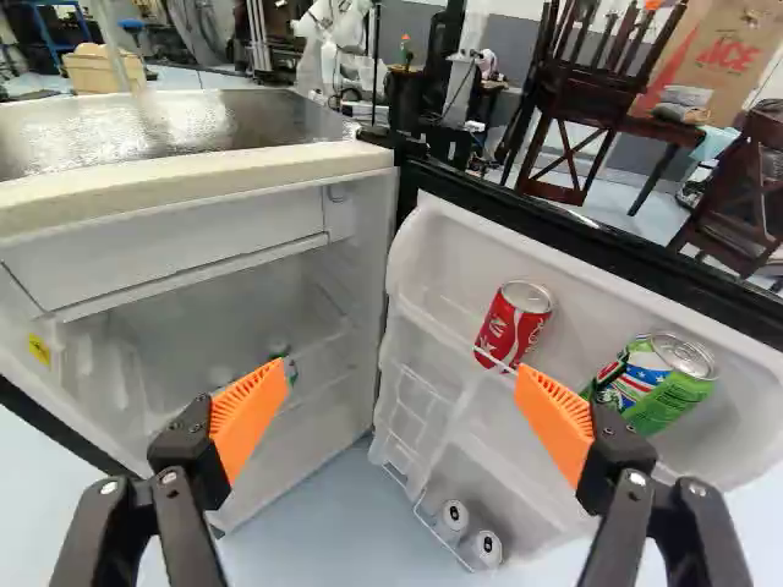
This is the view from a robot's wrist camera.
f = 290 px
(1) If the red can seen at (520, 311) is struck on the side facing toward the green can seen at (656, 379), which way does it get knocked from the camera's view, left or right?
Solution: Left
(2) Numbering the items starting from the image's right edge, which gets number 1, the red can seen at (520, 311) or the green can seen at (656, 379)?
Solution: The green can
